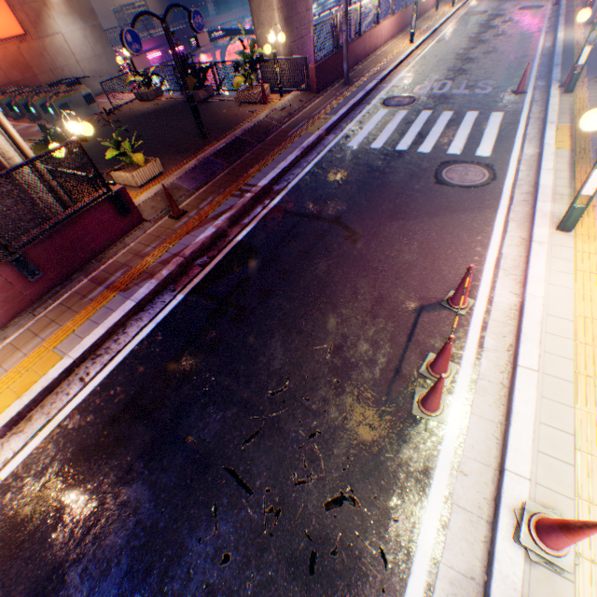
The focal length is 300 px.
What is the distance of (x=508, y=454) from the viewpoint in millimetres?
3307

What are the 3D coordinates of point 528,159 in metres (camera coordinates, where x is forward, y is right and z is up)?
(7.58, 5.84, 3.54)

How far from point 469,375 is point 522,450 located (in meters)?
1.05

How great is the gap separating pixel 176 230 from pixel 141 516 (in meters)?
5.78

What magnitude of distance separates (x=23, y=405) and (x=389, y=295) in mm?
6155

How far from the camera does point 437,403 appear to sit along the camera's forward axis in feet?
12.3

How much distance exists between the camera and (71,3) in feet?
62.9

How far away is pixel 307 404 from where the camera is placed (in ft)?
13.8

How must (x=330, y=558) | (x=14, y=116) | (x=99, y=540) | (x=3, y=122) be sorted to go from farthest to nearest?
(x=14, y=116) → (x=3, y=122) → (x=99, y=540) → (x=330, y=558)

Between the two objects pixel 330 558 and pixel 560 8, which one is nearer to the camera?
pixel 330 558

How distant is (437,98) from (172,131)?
10347 mm

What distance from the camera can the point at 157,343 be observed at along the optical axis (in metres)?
5.33

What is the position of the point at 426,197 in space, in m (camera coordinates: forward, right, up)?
(7.13, 3.06, 2.42)

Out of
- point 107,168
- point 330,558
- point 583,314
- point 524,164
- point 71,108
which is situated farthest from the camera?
point 71,108

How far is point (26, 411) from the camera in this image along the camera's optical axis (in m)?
4.66

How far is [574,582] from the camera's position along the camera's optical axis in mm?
2617

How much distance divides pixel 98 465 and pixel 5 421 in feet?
5.84

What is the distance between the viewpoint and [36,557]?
3.47 m

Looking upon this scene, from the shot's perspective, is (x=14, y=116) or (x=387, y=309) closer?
(x=387, y=309)

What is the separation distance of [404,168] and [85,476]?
9272 millimetres

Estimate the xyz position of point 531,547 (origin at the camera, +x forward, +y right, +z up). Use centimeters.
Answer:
(270, 210, -225)

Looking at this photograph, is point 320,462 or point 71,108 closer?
point 320,462

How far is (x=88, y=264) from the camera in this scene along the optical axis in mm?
6816
